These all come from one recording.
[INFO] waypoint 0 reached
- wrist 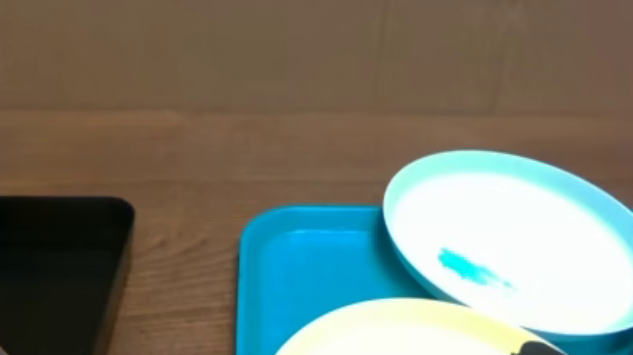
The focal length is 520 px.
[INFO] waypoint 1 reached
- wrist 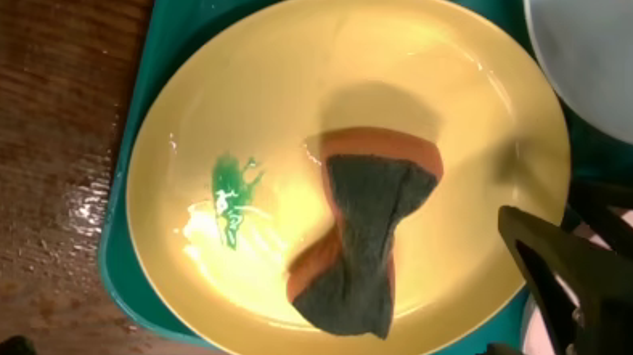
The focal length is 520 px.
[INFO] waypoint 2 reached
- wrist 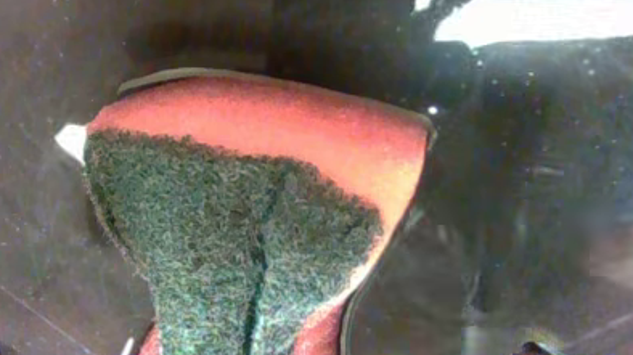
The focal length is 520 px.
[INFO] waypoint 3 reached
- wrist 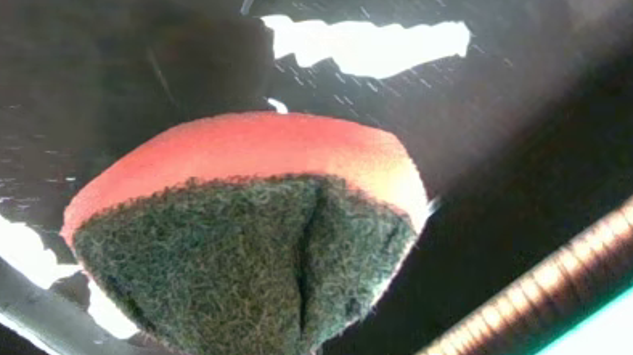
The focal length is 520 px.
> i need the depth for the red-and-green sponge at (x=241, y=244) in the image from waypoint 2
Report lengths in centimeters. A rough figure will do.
8 cm
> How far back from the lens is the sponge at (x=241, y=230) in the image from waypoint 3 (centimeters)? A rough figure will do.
7 cm
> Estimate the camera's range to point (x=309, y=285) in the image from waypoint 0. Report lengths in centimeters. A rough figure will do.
36 cm
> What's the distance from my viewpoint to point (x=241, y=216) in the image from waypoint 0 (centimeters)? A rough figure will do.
43 cm
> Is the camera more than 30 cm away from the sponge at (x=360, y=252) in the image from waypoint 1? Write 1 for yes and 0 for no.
0
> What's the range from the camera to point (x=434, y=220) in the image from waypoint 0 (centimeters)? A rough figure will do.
42 cm
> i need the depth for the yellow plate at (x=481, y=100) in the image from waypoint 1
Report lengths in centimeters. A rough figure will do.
23 cm
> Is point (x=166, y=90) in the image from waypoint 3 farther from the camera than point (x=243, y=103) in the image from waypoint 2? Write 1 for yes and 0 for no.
1
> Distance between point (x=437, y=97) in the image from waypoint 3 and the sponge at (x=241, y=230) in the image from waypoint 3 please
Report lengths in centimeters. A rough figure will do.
11 cm
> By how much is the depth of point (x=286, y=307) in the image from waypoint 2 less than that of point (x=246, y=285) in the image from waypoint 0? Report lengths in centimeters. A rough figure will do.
27 cm
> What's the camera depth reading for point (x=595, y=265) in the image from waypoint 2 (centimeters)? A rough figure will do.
11 cm
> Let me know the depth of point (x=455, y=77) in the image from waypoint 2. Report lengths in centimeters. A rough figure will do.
9 cm
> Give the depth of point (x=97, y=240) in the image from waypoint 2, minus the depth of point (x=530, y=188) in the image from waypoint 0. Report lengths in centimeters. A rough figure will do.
-34 cm
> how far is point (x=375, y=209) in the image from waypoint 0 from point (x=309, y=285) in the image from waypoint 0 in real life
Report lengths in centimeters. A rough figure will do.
9 cm
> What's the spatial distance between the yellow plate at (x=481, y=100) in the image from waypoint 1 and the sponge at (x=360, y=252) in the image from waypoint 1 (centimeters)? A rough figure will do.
8 cm
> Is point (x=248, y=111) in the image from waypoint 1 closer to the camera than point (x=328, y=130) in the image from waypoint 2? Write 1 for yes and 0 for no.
0
